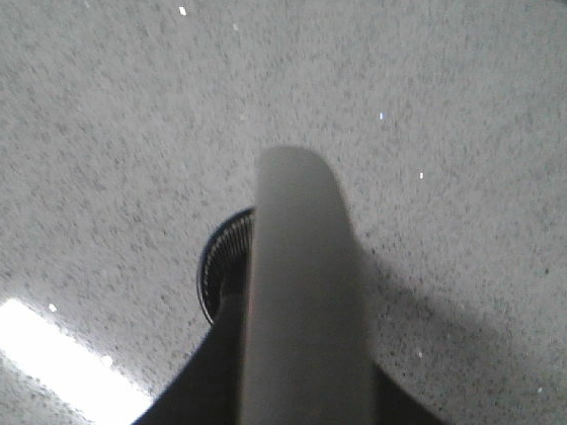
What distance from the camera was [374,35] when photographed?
455mm

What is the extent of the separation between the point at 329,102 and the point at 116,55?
0.19m

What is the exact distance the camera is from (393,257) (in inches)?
15.31

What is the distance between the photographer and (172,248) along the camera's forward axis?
38.3cm

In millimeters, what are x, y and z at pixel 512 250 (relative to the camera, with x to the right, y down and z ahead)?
(179, 29, 394)

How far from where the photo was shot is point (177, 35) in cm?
44.6

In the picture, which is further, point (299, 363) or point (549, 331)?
point (549, 331)

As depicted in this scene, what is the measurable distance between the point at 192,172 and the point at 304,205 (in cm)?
32.5

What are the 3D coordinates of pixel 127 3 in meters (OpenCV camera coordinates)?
(-0.146, -0.195, 0.456)

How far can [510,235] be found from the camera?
39.8 centimetres

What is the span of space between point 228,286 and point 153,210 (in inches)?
4.52

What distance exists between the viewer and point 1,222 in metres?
0.39

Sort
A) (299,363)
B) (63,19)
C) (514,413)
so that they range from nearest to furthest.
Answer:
1. (299,363)
2. (514,413)
3. (63,19)

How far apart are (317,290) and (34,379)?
1.126 ft

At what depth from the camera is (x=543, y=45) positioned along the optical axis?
457 mm

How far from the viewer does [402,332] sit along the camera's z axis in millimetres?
371

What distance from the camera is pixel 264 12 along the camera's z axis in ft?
1.50

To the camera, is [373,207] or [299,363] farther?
[373,207]

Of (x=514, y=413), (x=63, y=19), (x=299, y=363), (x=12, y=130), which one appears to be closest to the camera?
(x=299, y=363)

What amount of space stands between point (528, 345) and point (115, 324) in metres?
0.30

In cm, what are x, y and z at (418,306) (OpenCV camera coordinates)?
(10.1, 7.0, 37.8)

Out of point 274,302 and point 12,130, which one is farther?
point 12,130

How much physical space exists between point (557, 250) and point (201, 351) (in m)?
0.38
